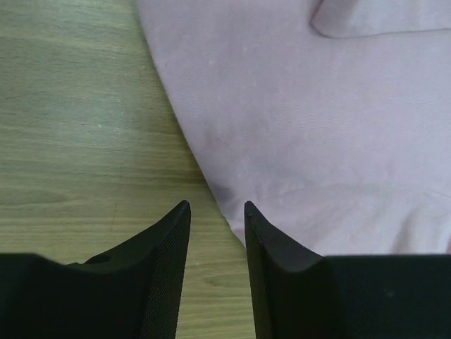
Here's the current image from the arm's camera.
[INFO] distance from fingertips to the pink cloth at pixel (323,128): 7.8 centimetres
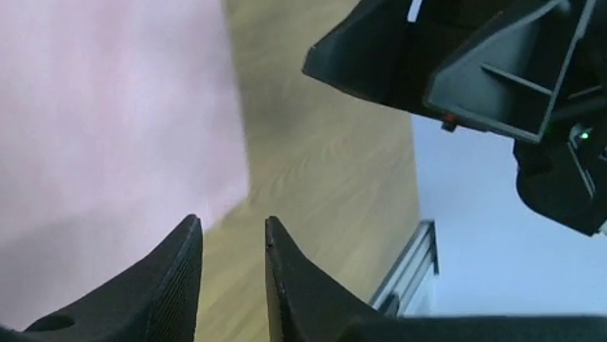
[INFO] distance from fingertips to the pink cloth at pixel (35,103): 11.4 centimetres
